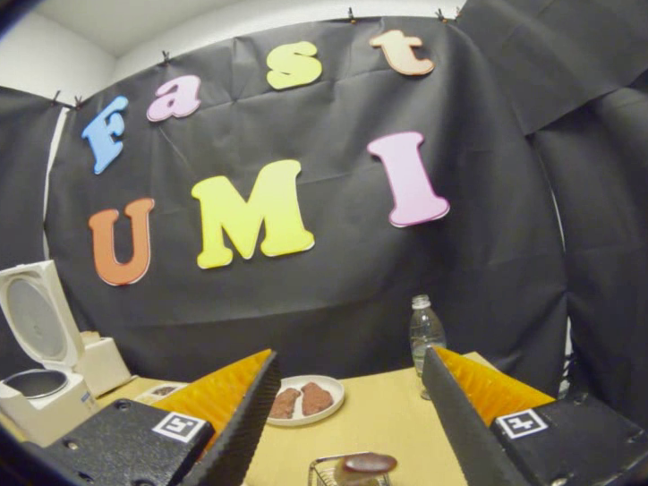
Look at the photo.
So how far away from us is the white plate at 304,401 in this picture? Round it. Roughly 49 centimeters from the viewpoint.
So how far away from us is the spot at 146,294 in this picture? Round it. Roughly 78 centimeters from the viewpoint.
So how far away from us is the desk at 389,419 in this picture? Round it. Roughly 40 centimeters from the viewpoint.
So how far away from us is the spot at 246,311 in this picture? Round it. Roughly 76 centimeters from the viewpoint.
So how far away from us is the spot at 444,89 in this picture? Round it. Roughly 75 centimeters from the viewpoint.
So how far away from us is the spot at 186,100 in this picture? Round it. Roughly 85 centimeters from the viewpoint.
